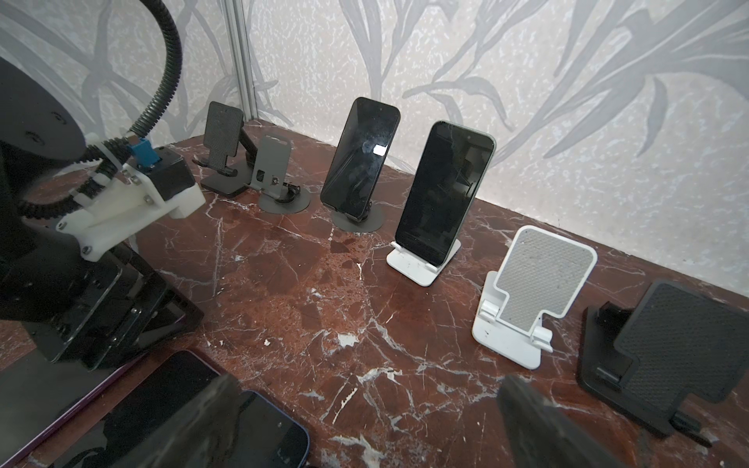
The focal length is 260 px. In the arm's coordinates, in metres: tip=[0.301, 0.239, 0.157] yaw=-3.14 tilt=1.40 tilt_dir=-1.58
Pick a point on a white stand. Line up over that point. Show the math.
White stand: at (421, 270)
Going straight down, the gripper lands: below the image
Error right in the image ~ 0.076 m
Error up in the image ~ 0.201 m
Image right, in the arm's axes = (cos(yaw), sin(yaw)) = (cos(-3.14), sin(-3.14)) = (-1.000, -0.002)
Image up, in the arm's axes = (-sin(yaw), cos(yaw)) = (0.002, -1.000)
Move = error right * image right + error up * image up = 0.076 * (-1.000, -0.002) + 0.201 * (0.002, -1.000) = (-0.076, -0.201) m
New position = tip + move = (0.301, 0.239) + (-0.076, -0.201) = (0.225, 0.038) m
Distance to move = sqrt((-0.076)**2 + (-0.201)**2) = 0.215 m
Already lined up (within 0.02 m)? 0.215 >= 0.02, so no
